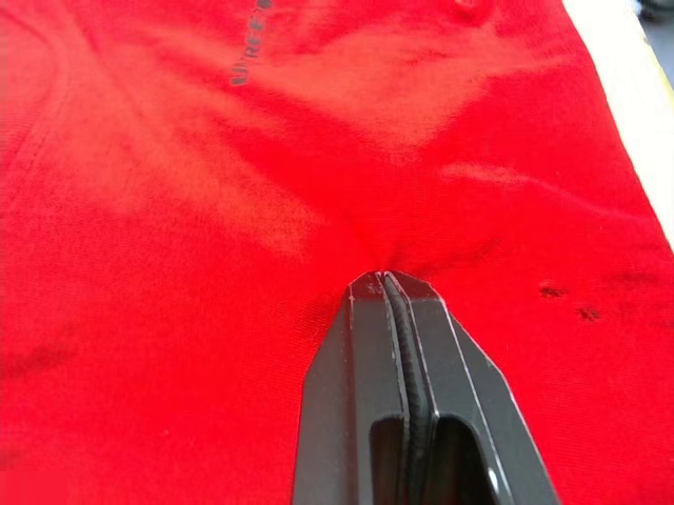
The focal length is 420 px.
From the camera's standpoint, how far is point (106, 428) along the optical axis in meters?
0.085

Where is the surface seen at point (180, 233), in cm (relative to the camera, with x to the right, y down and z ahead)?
(-3.8, -0.5, 10.0)

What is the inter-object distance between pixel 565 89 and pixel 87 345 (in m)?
0.141

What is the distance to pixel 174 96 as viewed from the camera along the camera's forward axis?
121mm

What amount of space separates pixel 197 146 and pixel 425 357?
83 millimetres

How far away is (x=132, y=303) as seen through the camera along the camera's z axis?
9.5 centimetres

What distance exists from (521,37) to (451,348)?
111 millimetres

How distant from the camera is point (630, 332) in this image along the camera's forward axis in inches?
3.63

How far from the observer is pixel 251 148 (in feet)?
0.361

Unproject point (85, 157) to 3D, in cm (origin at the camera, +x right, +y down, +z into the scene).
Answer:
(-6.7, -2.5, 11.0)

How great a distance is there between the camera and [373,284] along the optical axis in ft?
0.267

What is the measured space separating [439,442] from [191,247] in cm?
7.0

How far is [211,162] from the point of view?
109 millimetres

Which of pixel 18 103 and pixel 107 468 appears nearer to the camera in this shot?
pixel 107 468

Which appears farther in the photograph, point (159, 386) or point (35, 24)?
point (35, 24)

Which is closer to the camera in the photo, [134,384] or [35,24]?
[134,384]

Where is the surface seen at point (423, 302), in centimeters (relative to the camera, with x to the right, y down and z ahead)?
(1.6, 0.9, 7.4)

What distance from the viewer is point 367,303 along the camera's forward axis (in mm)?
75

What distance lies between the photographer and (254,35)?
0.131 m

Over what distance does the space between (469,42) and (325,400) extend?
11.8cm

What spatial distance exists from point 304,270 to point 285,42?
0.254ft
